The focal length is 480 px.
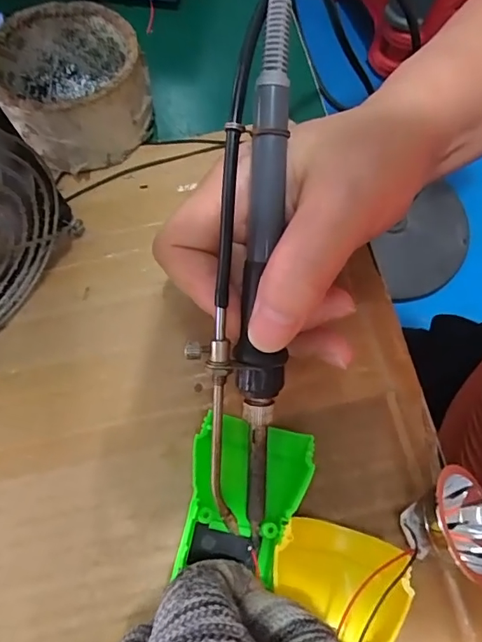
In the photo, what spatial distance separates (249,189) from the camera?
187 mm

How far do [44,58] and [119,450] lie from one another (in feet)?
0.787

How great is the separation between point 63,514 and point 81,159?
7.28 inches

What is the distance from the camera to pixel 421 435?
23.7cm

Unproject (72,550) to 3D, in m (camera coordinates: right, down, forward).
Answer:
(-0.076, 0.103, 0.218)

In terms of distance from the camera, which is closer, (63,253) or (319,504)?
(319,504)

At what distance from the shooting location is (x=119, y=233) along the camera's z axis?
0.866ft

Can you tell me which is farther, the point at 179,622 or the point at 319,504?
the point at 319,504

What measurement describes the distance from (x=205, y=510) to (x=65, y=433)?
81 millimetres

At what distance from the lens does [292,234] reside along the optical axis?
0.548ft

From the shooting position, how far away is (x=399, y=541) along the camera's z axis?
0.218m

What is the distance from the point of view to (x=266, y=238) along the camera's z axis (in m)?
0.195

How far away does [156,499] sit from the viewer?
22.4cm

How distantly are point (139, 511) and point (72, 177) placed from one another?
184 mm

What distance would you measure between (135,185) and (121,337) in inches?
3.60

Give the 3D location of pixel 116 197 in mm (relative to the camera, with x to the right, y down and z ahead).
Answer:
(-73, -72, 272)

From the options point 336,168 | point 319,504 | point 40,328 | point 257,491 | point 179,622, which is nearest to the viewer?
point 179,622

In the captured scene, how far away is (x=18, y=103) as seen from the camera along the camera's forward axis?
0.233 meters

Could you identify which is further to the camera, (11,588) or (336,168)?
(11,588)

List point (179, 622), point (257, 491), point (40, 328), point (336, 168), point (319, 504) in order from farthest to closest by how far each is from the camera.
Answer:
point (40, 328) → point (319, 504) → point (257, 491) → point (336, 168) → point (179, 622)

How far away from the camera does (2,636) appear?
0.683 ft

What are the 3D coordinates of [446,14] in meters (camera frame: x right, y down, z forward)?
(0.478, -0.716, 1.082)

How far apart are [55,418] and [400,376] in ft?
0.570
